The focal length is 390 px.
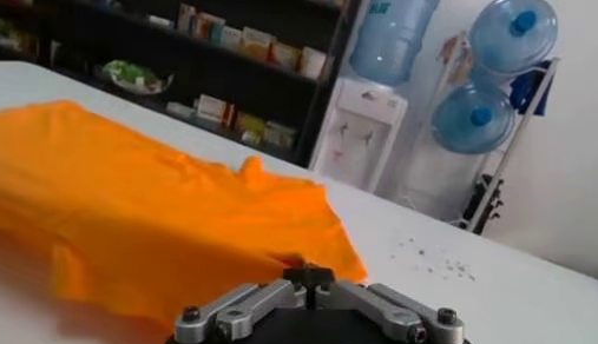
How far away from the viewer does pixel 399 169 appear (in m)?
1.979

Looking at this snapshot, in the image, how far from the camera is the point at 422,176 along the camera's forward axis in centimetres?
197.9

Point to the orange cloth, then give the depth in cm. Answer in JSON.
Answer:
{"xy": [119, 198], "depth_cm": 42.9}

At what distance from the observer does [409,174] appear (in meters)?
1.988

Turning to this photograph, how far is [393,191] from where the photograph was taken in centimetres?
202.3

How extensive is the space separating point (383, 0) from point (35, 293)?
1517 millimetres

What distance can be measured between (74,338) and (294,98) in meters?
1.798

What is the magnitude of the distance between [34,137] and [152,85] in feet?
5.408

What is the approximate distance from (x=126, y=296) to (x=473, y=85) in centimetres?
159.9

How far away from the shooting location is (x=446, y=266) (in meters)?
0.519

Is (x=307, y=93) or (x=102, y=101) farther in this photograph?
(x=307, y=93)

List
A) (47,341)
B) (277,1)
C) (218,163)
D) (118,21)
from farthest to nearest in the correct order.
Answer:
(118,21) > (277,1) > (218,163) > (47,341)

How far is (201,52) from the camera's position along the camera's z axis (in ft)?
6.671

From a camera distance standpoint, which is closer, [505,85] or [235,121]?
[505,85]

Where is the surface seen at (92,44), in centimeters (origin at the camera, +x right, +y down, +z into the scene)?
(-118.0, -73.1, 217.7)

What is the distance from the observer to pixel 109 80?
6.426ft

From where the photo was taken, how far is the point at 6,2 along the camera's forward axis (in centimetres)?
156.4

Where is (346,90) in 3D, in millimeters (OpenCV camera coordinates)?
(188, -326, 1556)

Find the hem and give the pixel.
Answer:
(313, 263)
